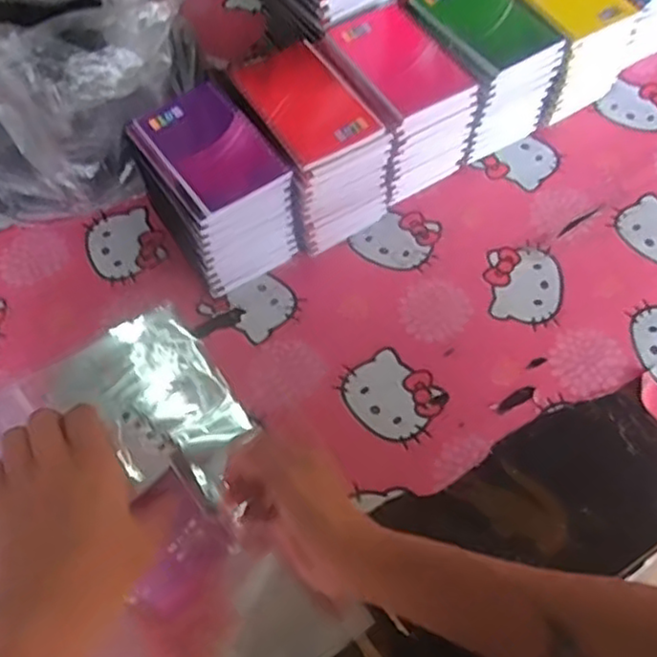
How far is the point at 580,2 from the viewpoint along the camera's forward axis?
0.69 meters

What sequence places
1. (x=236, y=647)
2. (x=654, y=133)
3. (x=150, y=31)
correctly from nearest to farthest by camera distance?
(x=236, y=647), (x=150, y=31), (x=654, y=133)

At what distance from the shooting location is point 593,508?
0.56 m

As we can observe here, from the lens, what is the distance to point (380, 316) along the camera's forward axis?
0.64 m

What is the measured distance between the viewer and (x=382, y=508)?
0.56 meters

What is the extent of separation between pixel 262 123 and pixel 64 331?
0.860 ft

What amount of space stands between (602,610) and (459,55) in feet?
1.59

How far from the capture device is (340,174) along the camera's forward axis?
606 millimetres

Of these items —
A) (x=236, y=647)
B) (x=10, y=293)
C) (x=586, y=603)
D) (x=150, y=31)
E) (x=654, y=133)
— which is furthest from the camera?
(x=654, y=133)

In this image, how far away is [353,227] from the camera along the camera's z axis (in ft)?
2.23

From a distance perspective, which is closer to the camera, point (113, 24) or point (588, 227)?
point (113, 24)

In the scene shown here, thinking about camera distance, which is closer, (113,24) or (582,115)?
(113,24)

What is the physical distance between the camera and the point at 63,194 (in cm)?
65.1

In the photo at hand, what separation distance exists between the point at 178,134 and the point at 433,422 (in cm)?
36.6

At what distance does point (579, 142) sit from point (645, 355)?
249mm

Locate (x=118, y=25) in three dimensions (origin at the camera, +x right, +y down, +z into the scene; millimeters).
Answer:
(-165, -238, 546)

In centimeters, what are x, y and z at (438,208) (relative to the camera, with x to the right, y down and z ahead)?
(11.0, -12.0, 70.3)

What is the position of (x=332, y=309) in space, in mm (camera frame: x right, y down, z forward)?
(3, -18, 647)

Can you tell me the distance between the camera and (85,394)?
609 mm

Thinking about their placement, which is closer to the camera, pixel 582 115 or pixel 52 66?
pixel 52 66

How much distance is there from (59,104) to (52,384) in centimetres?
24.0

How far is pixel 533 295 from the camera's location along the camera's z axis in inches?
25.75

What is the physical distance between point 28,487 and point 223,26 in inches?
25.26
